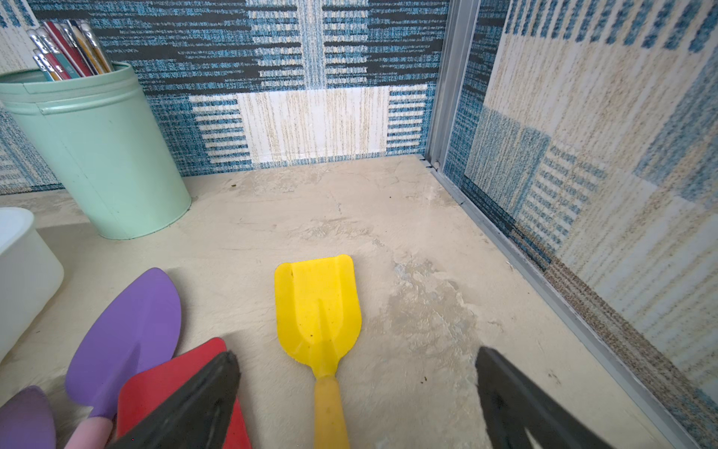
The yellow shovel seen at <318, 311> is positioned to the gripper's left.
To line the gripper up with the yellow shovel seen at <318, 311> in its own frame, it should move 34mm to the left and 80mm down.
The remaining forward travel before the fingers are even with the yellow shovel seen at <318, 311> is 107mm.
